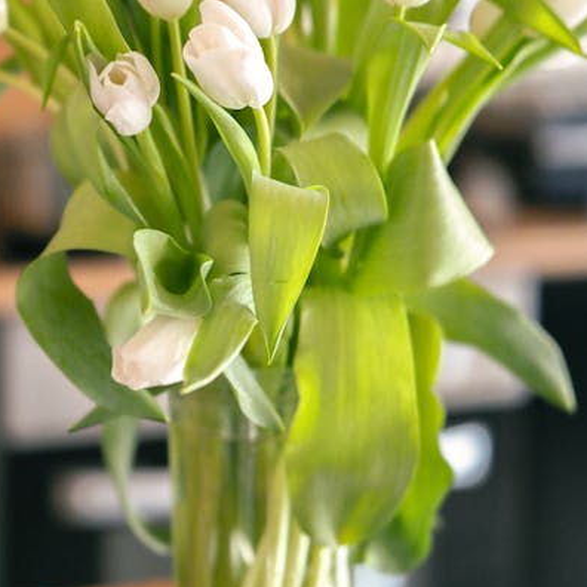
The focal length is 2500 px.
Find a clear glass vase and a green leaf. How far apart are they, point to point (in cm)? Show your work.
Clear glass vase: at (251, 583), depth ~ 134.0 cm
Green leaf: at (350, 415), depth ~ 129.2 cm
Gap across the image ~ 10.6 cm
Depth gap = 134.0 - 129.2 = 4.8 cm
Straight-line distance = sqrt(gap across the image**2 + depth gap**2) = sqrt(10.6**2 + 4.8**2) = 11.6 cm
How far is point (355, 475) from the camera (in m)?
1.293
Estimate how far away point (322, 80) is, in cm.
132.6
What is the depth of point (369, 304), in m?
1.309
